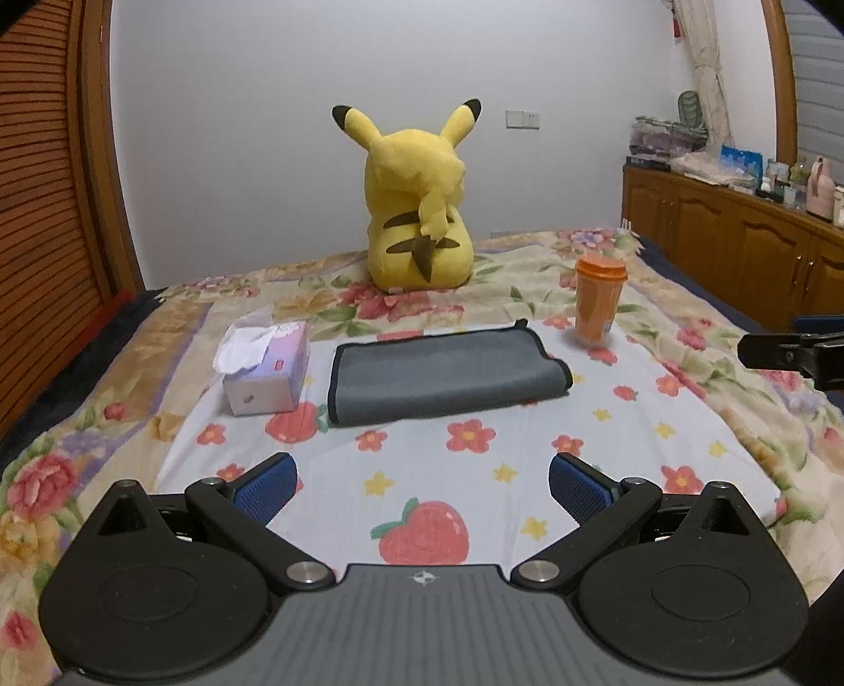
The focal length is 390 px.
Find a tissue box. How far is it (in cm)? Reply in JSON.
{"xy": [270, 387], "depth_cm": 44.8}
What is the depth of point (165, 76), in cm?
111.4
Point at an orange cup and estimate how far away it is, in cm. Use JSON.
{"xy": [602, 277], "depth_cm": 50.4}
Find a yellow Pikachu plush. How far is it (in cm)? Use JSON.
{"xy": [420, 244], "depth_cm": 74.9}
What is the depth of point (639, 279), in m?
0.87
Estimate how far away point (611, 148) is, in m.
1.63
